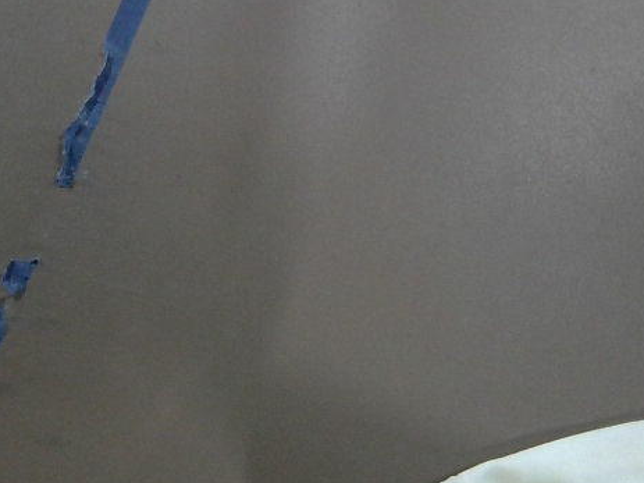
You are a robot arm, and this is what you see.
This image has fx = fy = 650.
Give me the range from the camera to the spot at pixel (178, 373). 22.5 cm
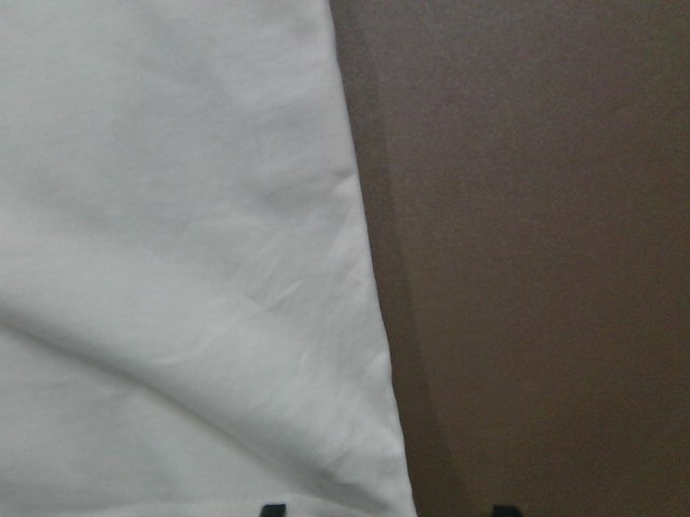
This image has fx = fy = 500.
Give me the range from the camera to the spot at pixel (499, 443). 15.3 cm
